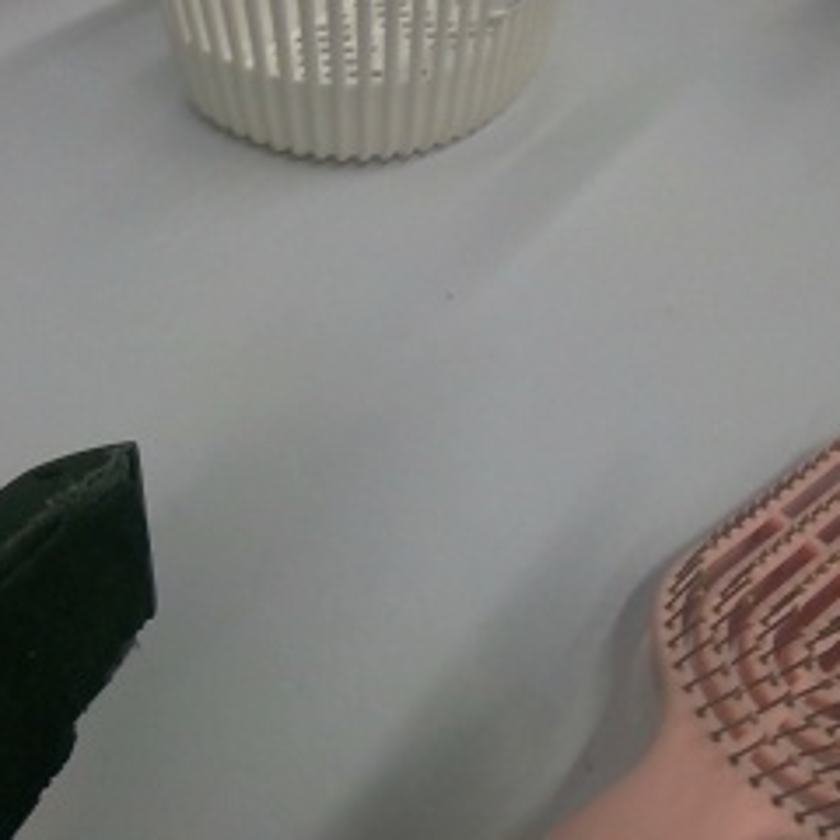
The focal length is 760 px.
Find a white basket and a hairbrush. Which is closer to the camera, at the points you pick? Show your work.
White basket: at (344, 78), depth ≈ 22.9 cm
Hairbrush: at (824, 743), depth ≈ 15.4 cm
Compare the depths: 15.4 < 22.9
Closer to the camera: hairbrush
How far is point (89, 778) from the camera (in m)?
0.152
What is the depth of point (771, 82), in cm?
31.2
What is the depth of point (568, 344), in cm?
22.4
